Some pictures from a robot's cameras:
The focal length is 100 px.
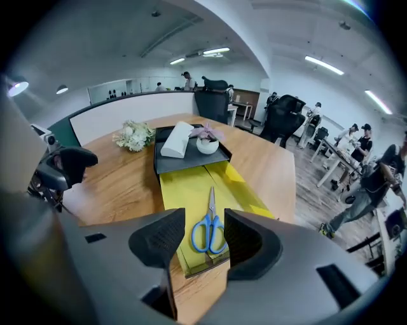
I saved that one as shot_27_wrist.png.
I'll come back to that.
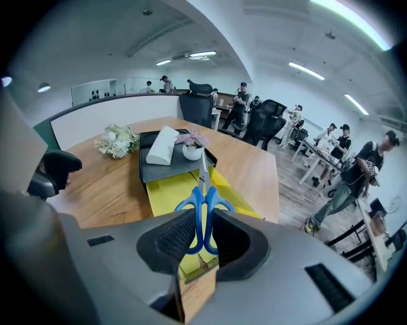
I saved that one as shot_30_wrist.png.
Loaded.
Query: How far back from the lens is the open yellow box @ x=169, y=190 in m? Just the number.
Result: 0.245
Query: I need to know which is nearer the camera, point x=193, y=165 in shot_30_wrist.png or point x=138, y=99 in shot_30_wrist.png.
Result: point x=193, y=165 in shot_30_wrist.png
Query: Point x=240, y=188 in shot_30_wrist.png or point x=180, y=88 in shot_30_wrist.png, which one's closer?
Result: point x=240, y=188 in shot_30_wrist.png
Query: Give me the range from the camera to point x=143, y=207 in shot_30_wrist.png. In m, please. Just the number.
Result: 0.197
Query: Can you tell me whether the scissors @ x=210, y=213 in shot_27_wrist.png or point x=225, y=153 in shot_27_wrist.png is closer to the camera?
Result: scissors @ x=210, y=213 in shot_27_wrist.png
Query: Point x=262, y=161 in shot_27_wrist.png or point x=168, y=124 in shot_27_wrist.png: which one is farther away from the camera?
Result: point x=168, y=124 in shot_27_wrist.png
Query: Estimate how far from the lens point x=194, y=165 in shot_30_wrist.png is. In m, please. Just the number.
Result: 0.256
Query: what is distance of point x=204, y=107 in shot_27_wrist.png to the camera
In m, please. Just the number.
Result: 0.972
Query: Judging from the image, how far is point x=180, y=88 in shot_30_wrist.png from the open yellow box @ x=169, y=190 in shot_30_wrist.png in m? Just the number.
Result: 5.877
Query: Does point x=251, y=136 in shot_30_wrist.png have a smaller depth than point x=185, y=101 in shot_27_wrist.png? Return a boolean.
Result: false
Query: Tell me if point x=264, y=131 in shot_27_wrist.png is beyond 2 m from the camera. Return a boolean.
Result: false
